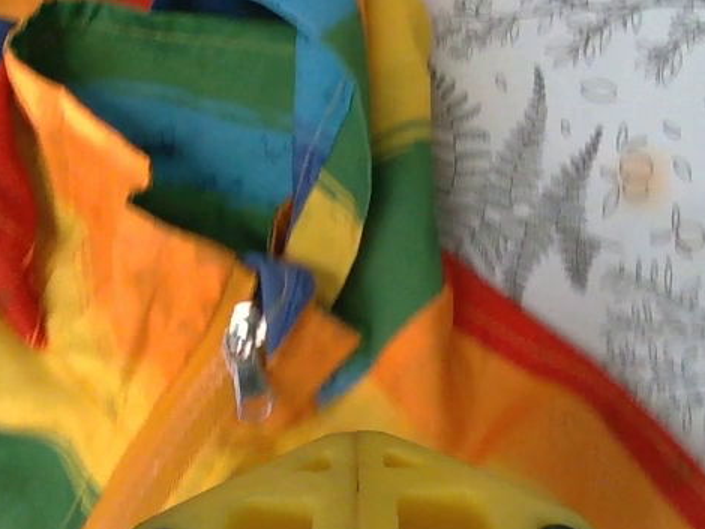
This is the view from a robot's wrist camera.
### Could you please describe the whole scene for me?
A brightly coloured garment in orange, yellow, green, blue and red lies crumpled, with a silver metal zipper pull near its opening. Beneath it is a pale surface printed with grey ferns and leaves. The yellow tips of the gripper are visible at the bottom edge.

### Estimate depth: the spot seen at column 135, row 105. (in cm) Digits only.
20.0

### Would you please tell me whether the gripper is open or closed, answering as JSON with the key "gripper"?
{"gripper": "closed"}

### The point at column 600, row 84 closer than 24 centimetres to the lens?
yes

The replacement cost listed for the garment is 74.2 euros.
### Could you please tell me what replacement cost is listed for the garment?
The listed replacement cost is 74.2 euros.

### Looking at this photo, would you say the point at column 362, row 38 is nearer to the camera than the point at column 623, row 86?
yes

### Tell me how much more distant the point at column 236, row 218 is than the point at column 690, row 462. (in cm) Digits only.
4.9

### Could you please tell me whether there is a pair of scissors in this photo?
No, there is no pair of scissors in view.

